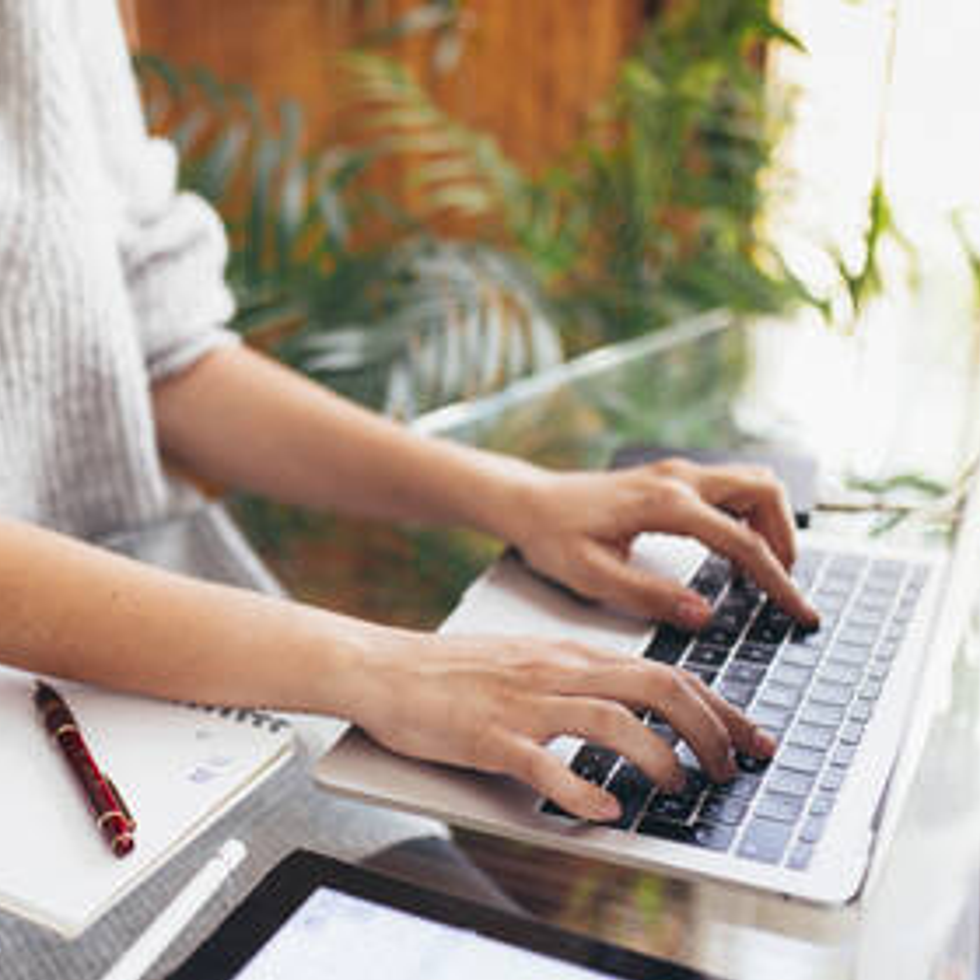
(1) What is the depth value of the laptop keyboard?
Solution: The distance from the camera to the laptop keyboard comes out to 720 millimeters.
